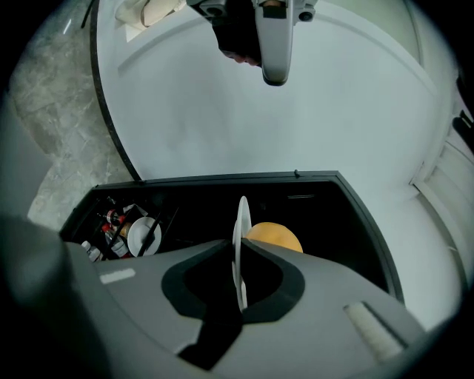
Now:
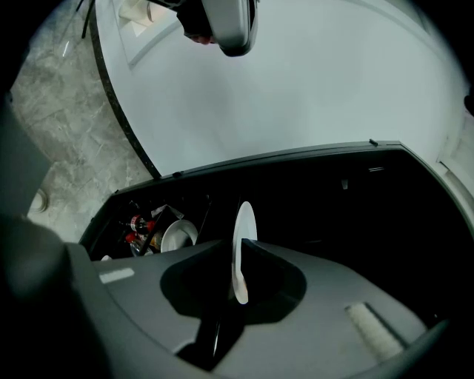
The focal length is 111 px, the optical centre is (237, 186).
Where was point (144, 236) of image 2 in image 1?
[117, 227]
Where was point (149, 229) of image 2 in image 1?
[120, 221]
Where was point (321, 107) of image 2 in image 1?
[279, 129]
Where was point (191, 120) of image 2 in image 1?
[165, 129]
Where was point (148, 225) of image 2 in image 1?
[120, 218]
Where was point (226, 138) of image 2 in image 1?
[193, 149]
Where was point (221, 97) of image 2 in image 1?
[190, 113]
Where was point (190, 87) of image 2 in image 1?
[166, 101]
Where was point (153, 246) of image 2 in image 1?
[123, 236]
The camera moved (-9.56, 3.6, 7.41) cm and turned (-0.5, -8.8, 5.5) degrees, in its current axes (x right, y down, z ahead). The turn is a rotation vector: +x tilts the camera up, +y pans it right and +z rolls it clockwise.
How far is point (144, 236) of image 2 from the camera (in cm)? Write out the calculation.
Match in image 1: (117, 227)
Lens distortion: too large to triangulate
Depth by eye ~ 24.9 cm
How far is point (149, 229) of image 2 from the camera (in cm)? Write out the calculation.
Match in image 1: (120, 221)
Lens distortion: too large to triangulate
Depth by eye ~ 23.8 cm
